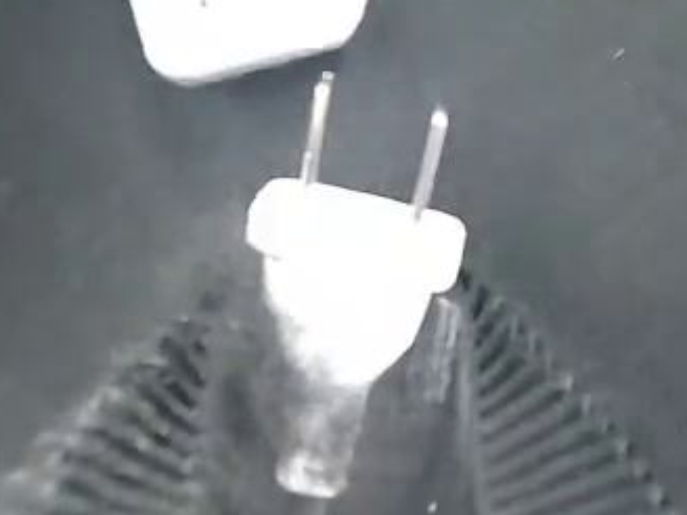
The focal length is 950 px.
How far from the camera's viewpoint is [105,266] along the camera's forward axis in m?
0.153

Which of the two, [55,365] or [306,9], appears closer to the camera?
[306,9]

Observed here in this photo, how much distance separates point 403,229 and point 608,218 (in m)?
0.060

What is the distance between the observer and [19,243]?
0.497 feet

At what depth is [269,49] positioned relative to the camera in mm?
128

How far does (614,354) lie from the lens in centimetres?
16.3

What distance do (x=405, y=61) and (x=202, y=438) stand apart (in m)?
0.077

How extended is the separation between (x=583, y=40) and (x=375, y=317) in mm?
68

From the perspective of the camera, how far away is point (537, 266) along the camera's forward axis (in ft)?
0.521

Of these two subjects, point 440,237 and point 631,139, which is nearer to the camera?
point 440,237

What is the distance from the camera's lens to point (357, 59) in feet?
0.489

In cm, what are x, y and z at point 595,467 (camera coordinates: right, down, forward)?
(2.4, 2.0, 8.9)

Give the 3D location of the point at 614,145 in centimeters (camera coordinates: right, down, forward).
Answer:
(4.5, -1.9, 15.6)

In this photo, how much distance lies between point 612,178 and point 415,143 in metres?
0.034

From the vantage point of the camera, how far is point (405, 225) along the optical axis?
0.111 metres

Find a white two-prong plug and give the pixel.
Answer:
[355,269]

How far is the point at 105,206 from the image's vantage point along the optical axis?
0.151m

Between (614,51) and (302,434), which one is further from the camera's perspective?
(614,51)
